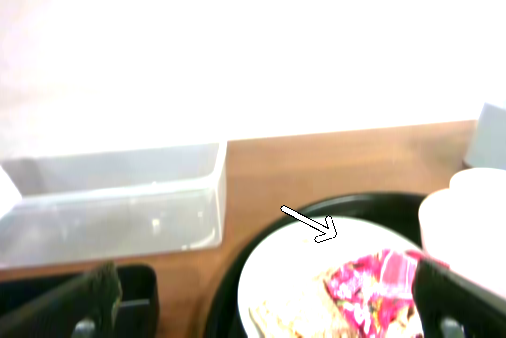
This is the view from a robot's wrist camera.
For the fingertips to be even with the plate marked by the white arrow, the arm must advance 208 mm.
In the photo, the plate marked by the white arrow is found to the right of the gripper.
